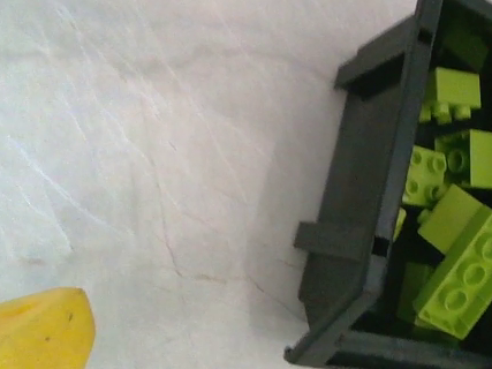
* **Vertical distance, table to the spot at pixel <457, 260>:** 0.048m.
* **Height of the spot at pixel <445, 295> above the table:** 0.040m.
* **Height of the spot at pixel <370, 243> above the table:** 0.079m.
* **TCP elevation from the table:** 0.137m.
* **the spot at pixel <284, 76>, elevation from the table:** 0.000m.
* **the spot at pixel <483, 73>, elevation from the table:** 0.032m.
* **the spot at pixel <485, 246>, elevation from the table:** 0.053m.
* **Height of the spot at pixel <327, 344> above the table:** 0.055m.
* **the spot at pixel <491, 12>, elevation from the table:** 0.076m.
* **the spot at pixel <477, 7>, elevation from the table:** 0.077m.
